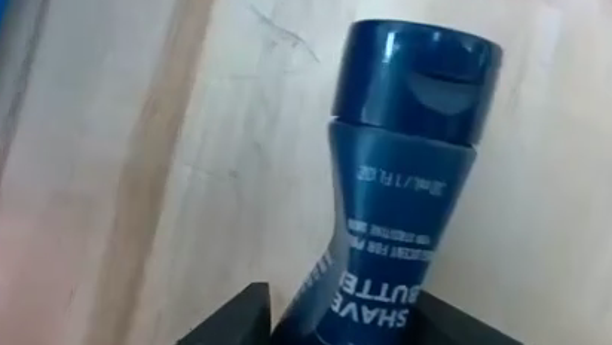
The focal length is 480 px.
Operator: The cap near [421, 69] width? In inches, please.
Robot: 0.7 inches
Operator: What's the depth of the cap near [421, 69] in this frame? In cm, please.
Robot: 7.8 centimeters
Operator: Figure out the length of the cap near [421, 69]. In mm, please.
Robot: 26 millimeters
